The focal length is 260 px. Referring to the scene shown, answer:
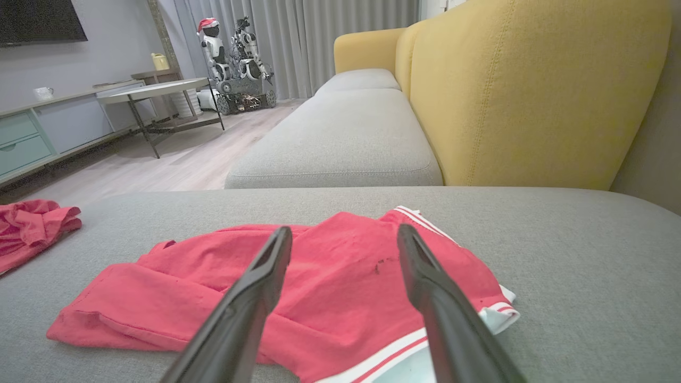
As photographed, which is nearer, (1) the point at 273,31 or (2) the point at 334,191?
(2) the point at 334,191

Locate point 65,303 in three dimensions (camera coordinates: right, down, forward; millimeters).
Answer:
(-310, 101, 280)

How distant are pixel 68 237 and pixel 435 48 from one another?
967mm

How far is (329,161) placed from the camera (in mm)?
642

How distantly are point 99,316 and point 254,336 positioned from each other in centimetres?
26.5

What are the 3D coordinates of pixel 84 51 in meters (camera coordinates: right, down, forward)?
(-2.151, -1.358, 2.070)

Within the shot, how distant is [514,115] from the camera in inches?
17.82

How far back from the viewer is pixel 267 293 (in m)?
0.082

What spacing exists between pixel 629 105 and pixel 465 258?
475 millimetres

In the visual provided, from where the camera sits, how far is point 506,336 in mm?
206

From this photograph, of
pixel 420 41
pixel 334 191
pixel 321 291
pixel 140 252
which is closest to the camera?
pixel 321 291

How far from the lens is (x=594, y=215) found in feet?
1.105

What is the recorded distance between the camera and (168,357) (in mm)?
219

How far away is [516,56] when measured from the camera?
1.348 feet

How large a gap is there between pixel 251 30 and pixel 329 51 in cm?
98.0

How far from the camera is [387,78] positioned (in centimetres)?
190.1

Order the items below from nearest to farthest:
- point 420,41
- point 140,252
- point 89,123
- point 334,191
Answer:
1. point 140,252
2. point 334,191
3. point 420,41
4. point 89,123

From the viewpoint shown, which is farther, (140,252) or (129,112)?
(129,112)

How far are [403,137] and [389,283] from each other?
0.593 meters

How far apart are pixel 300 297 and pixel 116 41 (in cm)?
342.4

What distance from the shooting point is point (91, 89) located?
1.952 metres

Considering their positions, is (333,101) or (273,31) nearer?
(333,101)

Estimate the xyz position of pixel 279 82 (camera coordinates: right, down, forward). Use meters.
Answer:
(-0.850, -1.806, 3.598)
